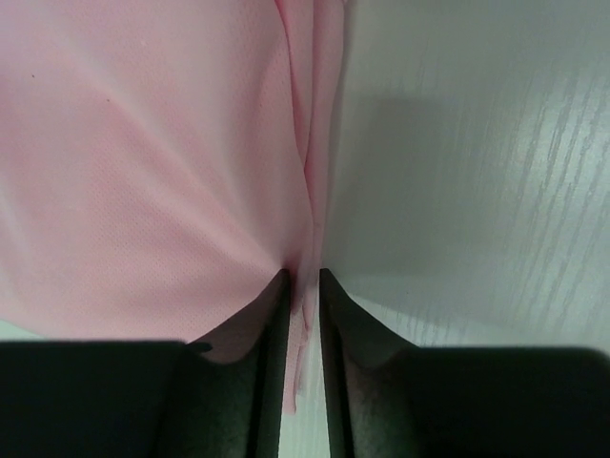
Query: In 3D, how far are the fingertips from the pink cloth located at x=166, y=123, in centimetres? No need to be exact.
Result: about 8 centimeters
